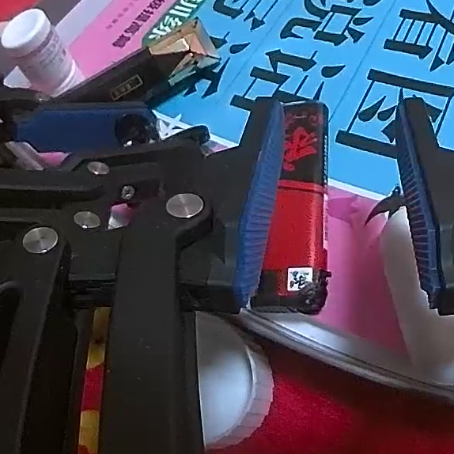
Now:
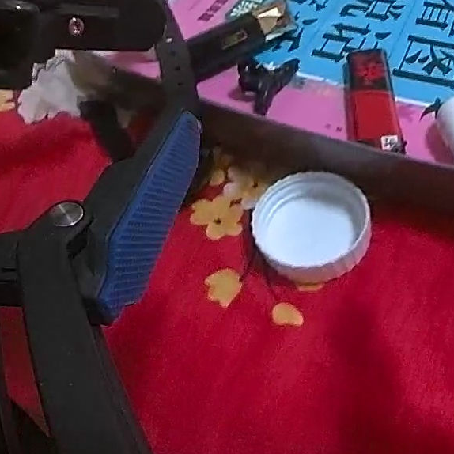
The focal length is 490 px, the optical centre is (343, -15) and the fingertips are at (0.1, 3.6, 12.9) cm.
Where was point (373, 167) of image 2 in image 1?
[270, 327]
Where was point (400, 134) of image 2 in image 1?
[320, 263]
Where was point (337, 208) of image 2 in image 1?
[222, 376]
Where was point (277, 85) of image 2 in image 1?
[171, 160]
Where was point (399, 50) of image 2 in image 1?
[352, 97]
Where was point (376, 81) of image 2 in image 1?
[301, 163]
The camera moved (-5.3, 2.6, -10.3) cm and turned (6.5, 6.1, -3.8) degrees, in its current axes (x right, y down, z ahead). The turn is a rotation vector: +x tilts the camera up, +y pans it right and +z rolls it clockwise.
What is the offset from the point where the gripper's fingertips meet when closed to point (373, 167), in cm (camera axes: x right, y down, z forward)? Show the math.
Same point in image 1: (270, 327)
Lens distortion: too large to triangulate
Depth by eye ≈ 19.4 cm
Right of the camera ≈ 1.3 cm
Down from the camera ≈ 7.6 cm
From the fingertips = (right, down, depth) - fingertips = (1.3, 7.6, 19.4) - (0.1, 3.6, 12.9) = (1.2, 4.0, 6.5) cm
Between the fingers? no
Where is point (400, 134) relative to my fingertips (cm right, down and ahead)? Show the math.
Same point in image 1: (320, 263)
Lens distortion: too large to triangulate
Depth by eye ≈ 21.9 cm
Right of the camera ≈ 2.7 cm
Down from the camera ≈ 6.9 cm
From the fingertips = (right, down, depth) - fingertips = (2.7, 6.9, 21.9) - (0.1, 3.6, 12.9) = (2.6, 3.3, 9.0) cm
Between the fingers? no
